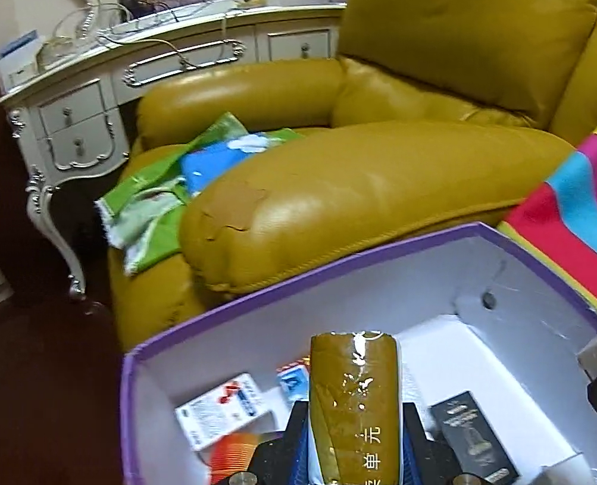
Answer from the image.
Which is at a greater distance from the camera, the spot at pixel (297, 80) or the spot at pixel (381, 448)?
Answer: The spot at pixel (297, 80)
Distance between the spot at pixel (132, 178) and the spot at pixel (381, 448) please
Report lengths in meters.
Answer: 0.802 m
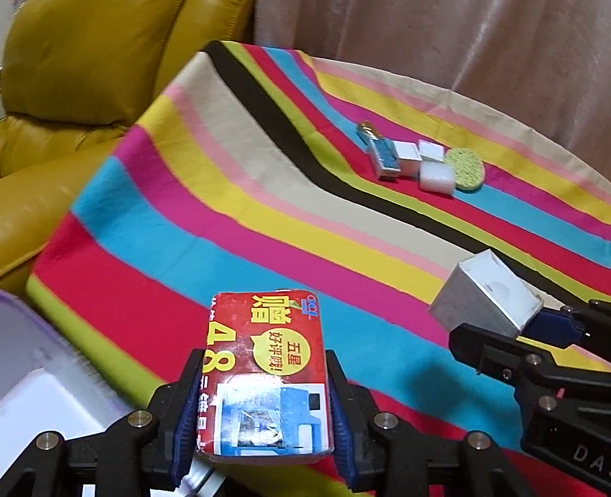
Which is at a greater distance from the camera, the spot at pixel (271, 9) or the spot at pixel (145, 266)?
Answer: The spot at pixel (271, 9)
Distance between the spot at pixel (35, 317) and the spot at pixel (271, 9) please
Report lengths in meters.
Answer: 0.550 m
